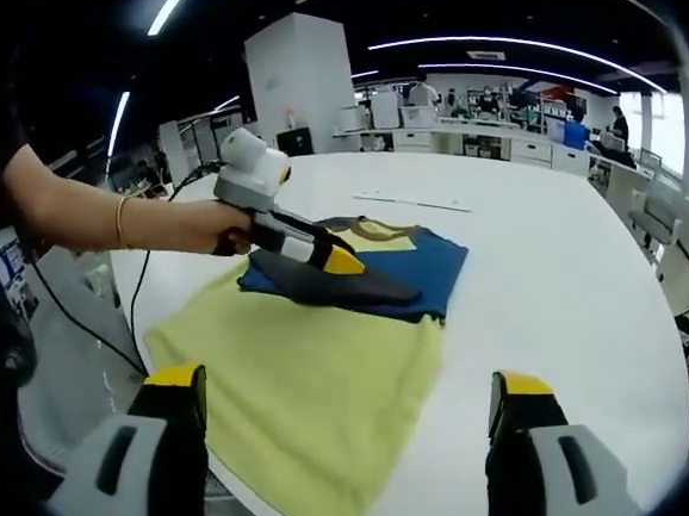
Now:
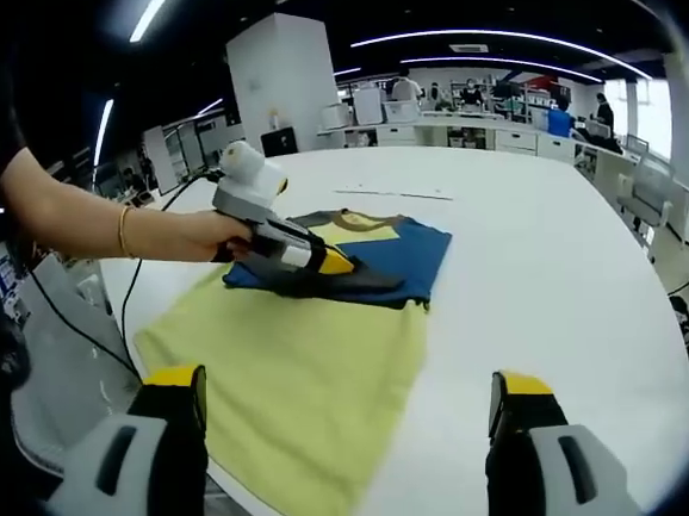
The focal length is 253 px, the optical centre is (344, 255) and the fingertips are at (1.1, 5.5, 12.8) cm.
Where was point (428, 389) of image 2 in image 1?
[441, 401]
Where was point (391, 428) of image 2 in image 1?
[403, 438]
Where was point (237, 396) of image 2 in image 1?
[246, 398]
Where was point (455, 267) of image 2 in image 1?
[471, 281]
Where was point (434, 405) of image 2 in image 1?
[445, 418]
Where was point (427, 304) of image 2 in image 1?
[443, 319]
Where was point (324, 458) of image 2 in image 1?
[333, 464]
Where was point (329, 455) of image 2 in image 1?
[338, 461]
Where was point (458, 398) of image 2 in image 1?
[468, 411]
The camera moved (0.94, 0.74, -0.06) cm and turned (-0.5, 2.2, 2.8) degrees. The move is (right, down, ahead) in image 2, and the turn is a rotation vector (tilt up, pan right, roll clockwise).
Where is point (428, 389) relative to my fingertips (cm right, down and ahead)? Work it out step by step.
In image 1: (441, 401)
Lens distortion: too large to triangulate
Depth ≈ 18.0 cm
Right of the camera ≈ 7.0 cm
Down from the camera ≈ 11.0 cm
From the fingertips = (right, down, depth) - fingertips = (7.0, 11.0, 18.0) - (1.1, 5.5, 12.8) = (5.9, 5.5, 5.2) cm
Between the fingers? no
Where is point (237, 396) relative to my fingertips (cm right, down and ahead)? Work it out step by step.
In image 1: (246, 398)
Lens distortion: too large to triangulate
Depth ≈ 19.7 cm
Right of the camera ≈ -10.1 cm
Down from the camera ≈ 13.3 cm
From the fingertips = (right, down, depth) - fingertips = (-10.1, 13.3, 19.7) - (1.1, 5.5, 12.8) = (-11.2, 7.8, 6.9) cm
Between the fingers? no
